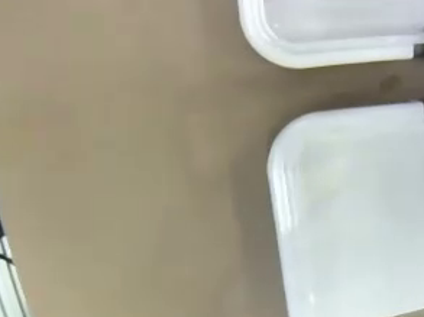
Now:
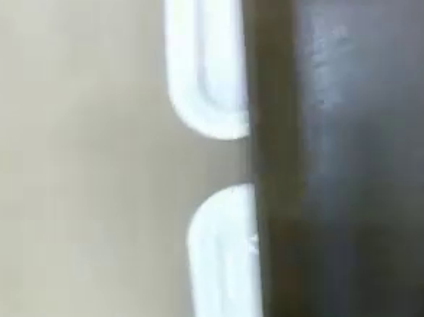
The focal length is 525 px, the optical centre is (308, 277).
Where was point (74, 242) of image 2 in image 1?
[141, 188]
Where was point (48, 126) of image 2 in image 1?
[103, 73]
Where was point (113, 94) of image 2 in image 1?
[173, 35]
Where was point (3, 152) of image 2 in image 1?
[54, 105]
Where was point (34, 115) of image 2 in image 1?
[86, 63]
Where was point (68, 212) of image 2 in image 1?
[133, 158]
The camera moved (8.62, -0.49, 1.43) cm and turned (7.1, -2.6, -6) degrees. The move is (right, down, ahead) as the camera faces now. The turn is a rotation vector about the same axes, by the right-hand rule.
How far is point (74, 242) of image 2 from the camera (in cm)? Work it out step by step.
In image 1: (141, 188)
Lens distortion: too large to triangulate
Estimated depth ≈ 42.0 cm
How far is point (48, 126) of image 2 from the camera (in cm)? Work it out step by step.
In image 1: (103, 73)
Lens distortion: too large to triangulate
Estimated depth ≈ 39.1 cm
